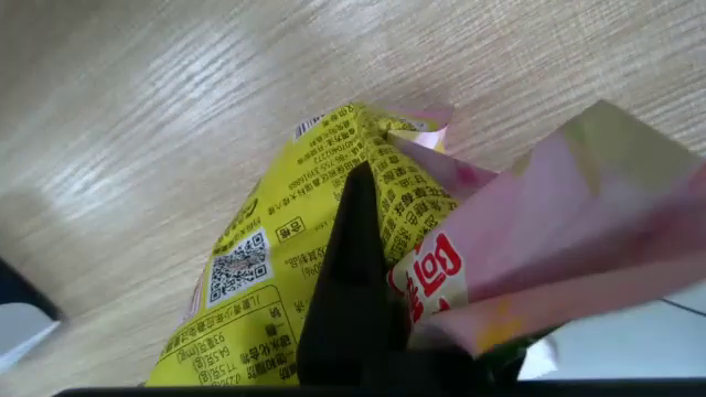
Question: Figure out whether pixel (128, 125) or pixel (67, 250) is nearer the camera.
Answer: Pixel (128, 125).

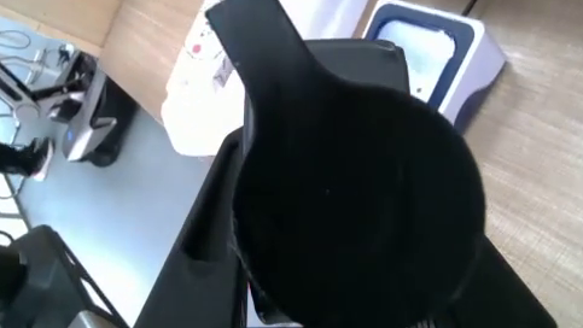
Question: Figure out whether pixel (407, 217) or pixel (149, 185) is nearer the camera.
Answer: Pixel (407, 217).

